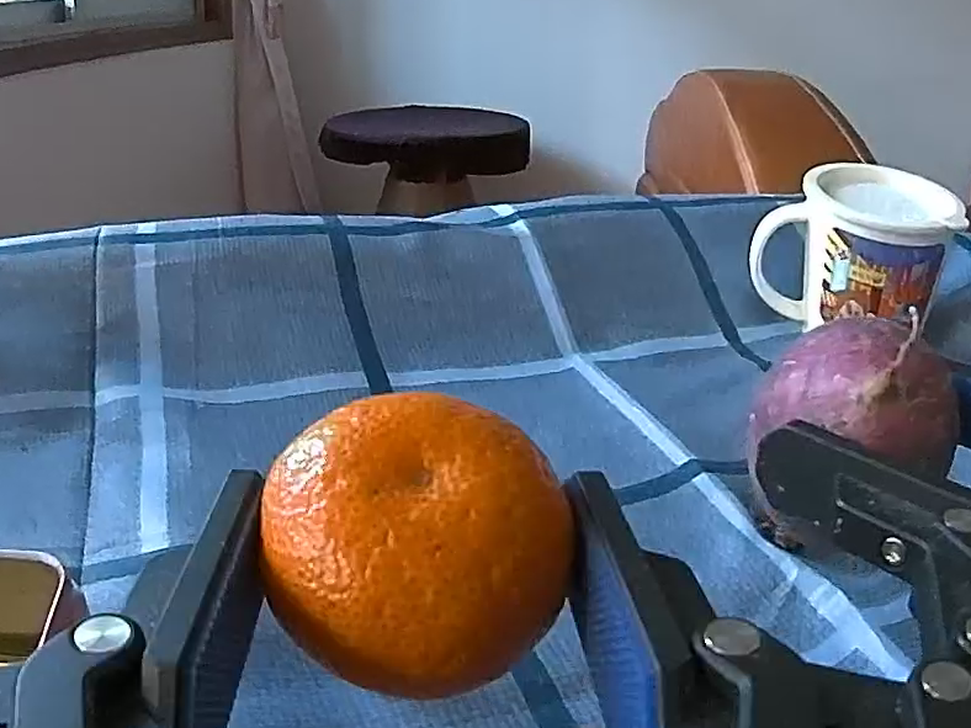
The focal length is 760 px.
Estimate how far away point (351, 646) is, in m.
0.090
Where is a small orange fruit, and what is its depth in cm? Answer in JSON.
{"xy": [418, 531], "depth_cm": 9.3}
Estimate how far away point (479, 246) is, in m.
0.416
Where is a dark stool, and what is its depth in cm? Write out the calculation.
Location: (433, 148)
Edge pixels: (341, 161), (528, 161)
Size in pixels = 528 − 341 = 187 px
Physical size ≈ 52.7 cm
Distance = focal length × physical size / size in pixels = 760 × 52.7 / 187 = 214.2 cm
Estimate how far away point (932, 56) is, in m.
2.027
